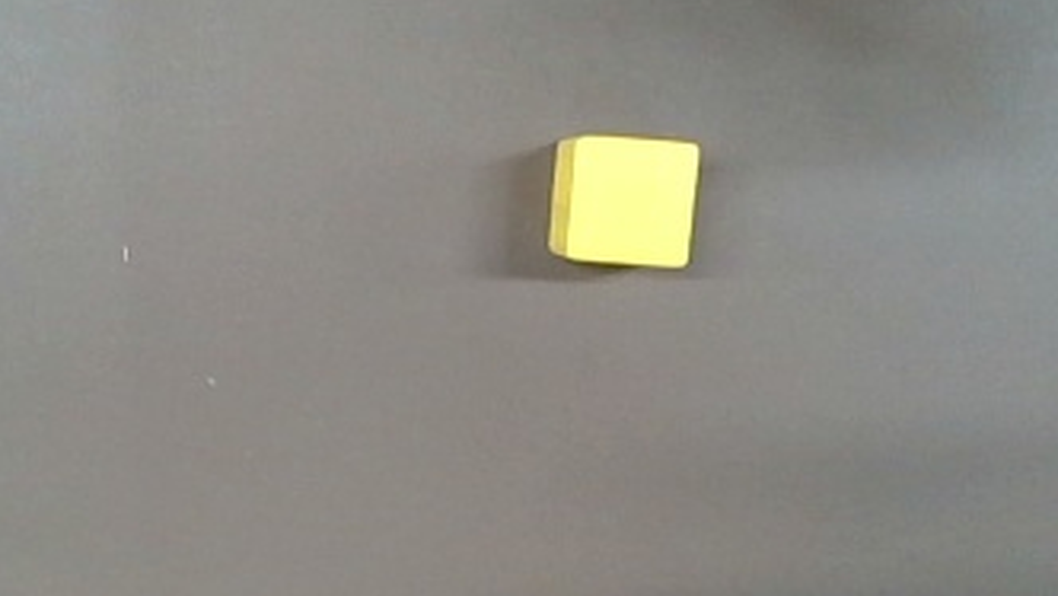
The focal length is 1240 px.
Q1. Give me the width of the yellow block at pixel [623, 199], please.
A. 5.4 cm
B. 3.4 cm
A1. A

